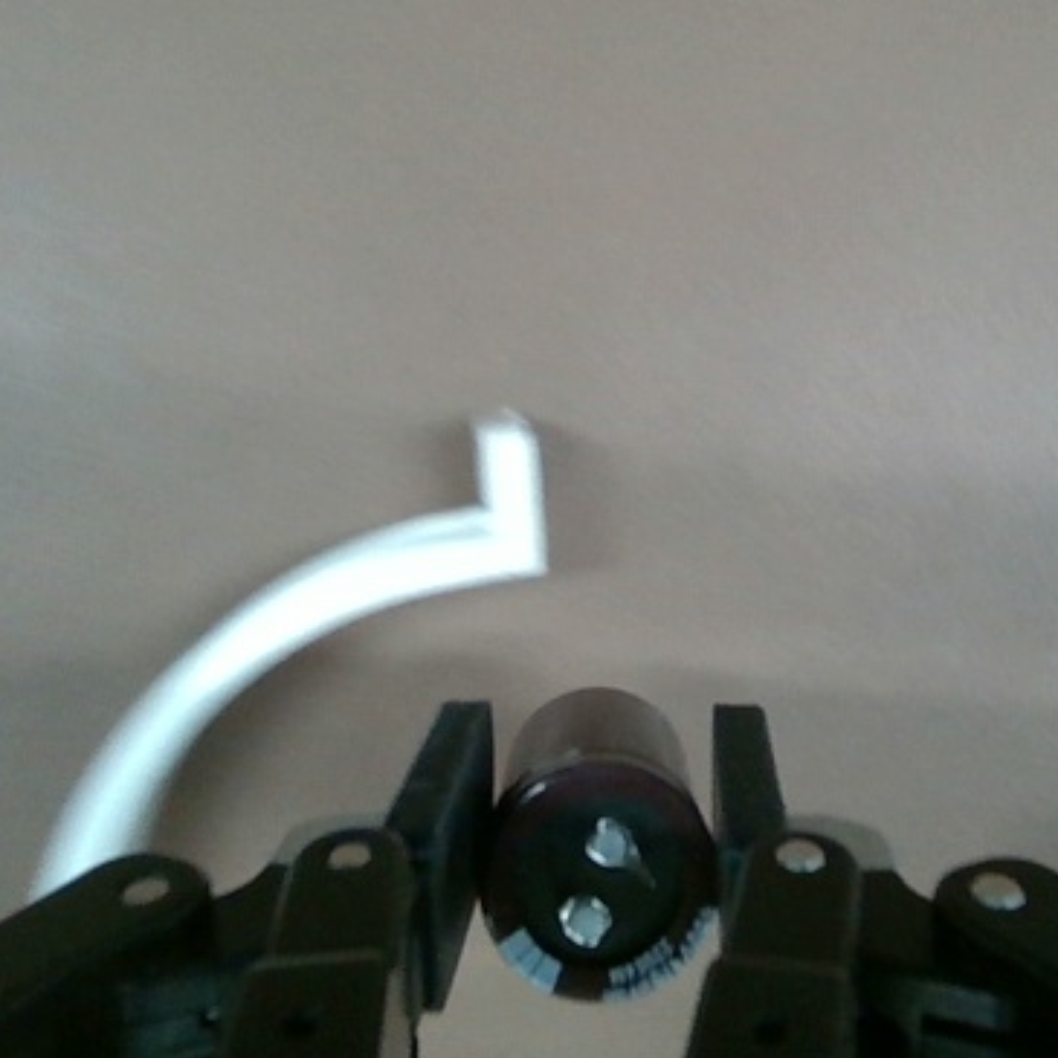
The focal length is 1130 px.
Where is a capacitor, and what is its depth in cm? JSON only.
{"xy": [598, 894], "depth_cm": 13.7}
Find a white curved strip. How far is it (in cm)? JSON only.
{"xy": [476, 546], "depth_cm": 19.2}
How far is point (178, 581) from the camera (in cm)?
20.7
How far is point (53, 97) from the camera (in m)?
0.207
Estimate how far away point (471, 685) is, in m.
0.214
